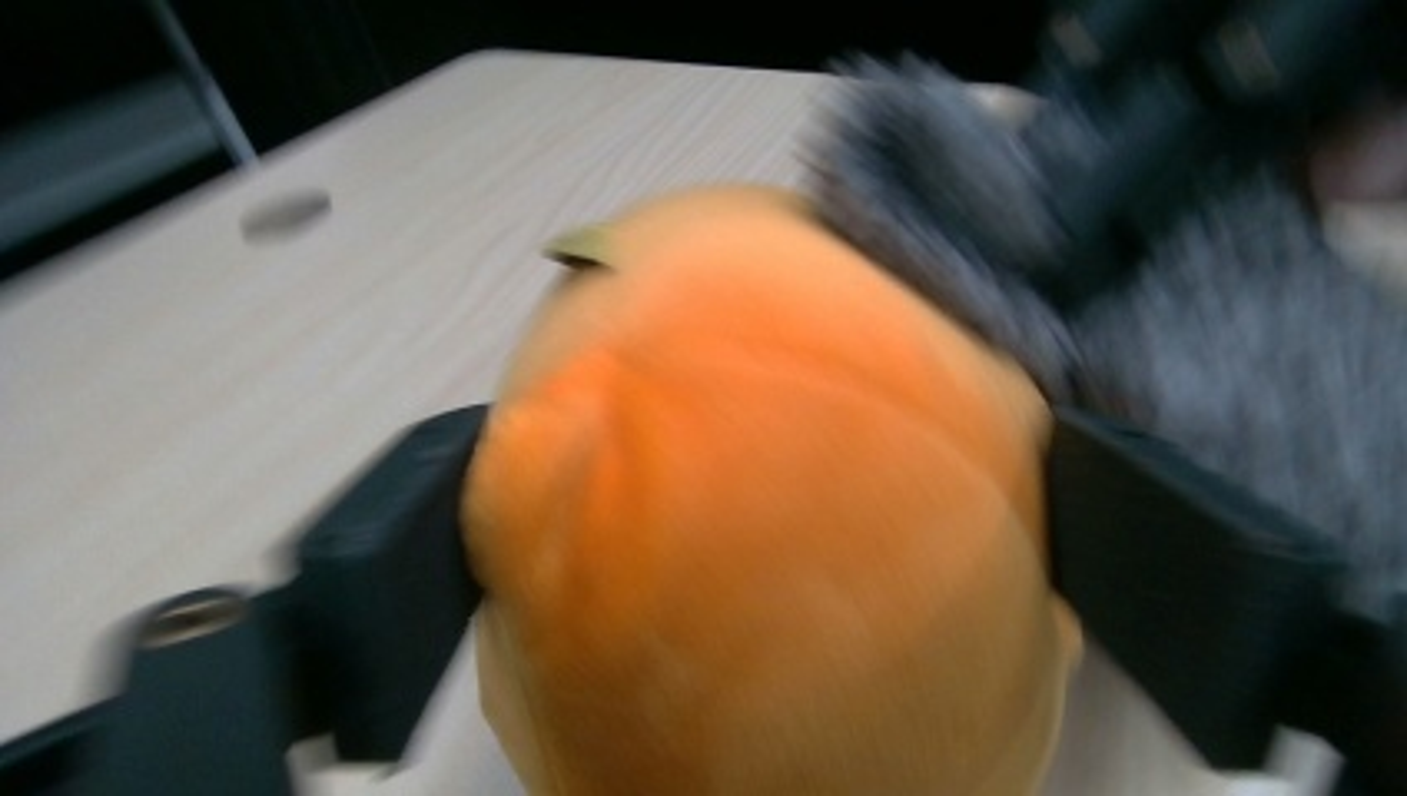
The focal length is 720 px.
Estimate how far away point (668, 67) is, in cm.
49.3
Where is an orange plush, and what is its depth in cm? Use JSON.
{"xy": [774, 621], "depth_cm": 7.7}
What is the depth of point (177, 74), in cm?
158.2
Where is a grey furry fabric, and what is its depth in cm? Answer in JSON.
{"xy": [1239, 353], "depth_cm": 10.9}
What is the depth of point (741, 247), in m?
0.089
